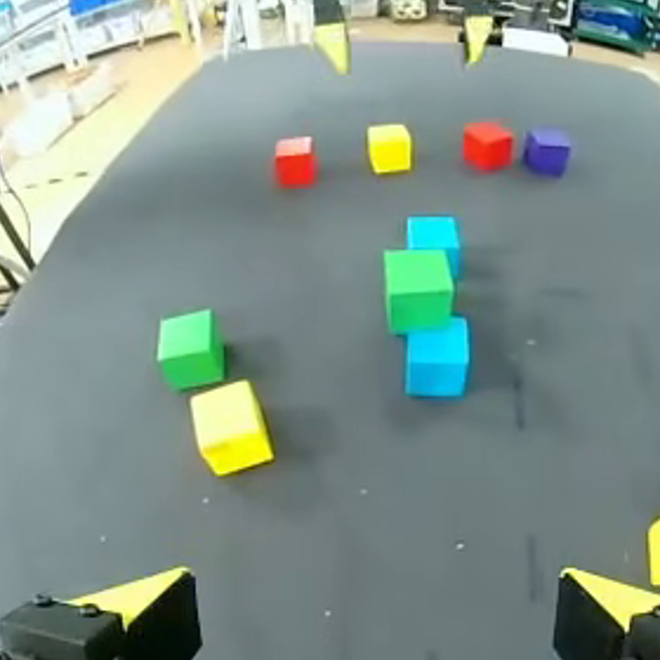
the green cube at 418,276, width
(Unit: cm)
Approx. 3.0 cm
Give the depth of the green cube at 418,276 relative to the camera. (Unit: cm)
Approx. 22.9 cm
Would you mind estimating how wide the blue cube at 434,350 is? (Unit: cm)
Approx. 3.1 cm
